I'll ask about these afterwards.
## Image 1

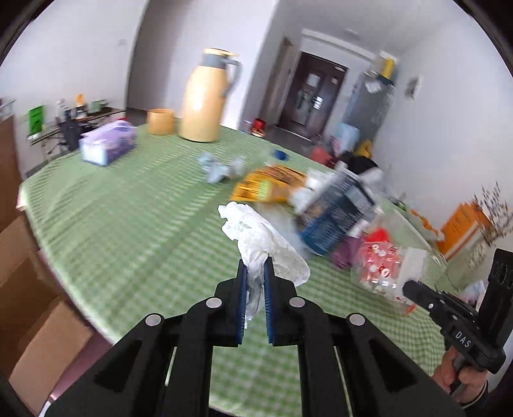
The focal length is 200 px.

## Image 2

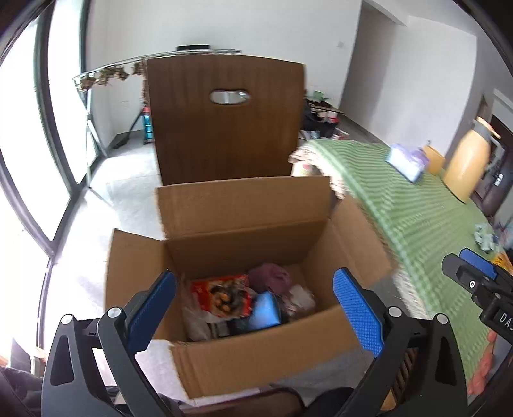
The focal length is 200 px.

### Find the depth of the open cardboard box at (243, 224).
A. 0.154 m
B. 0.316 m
B

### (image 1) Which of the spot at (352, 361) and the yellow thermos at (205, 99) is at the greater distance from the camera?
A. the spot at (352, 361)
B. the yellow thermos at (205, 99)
B

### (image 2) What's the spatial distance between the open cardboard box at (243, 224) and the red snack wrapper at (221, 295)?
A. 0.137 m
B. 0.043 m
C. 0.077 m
A

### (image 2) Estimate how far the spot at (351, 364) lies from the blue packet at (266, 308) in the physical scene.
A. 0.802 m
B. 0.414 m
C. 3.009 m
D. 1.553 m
A

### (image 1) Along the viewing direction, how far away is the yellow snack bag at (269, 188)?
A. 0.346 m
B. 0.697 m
A

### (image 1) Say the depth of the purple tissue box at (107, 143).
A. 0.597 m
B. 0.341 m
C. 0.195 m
B

